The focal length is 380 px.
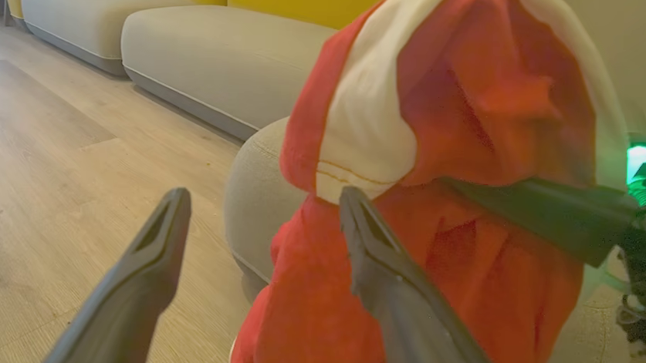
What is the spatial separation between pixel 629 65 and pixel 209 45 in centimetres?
151.0

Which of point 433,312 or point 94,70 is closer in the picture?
point 433,312

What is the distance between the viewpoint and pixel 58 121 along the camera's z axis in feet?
4.172

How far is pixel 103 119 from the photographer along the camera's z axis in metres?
1.333

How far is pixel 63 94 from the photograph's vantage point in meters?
1.482

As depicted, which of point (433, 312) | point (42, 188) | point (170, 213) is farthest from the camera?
point (42, 188)

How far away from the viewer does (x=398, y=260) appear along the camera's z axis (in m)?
0.084

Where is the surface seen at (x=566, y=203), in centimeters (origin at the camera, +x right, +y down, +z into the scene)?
(9.7, 0.9, 16.4)

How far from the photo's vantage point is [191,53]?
4.151ft

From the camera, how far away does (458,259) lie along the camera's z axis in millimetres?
170

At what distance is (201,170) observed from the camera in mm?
1136

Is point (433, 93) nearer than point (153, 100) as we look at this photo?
Yes

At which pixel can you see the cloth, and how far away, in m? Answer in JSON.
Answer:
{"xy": [479, 89], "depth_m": 0.147}

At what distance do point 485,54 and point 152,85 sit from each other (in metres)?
1.604

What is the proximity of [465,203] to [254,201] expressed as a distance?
0.493 metres

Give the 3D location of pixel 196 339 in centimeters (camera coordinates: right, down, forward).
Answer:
(-22.7, 28.3, 66.8)

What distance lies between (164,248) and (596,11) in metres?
1.794

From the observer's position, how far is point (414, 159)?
0.150 m
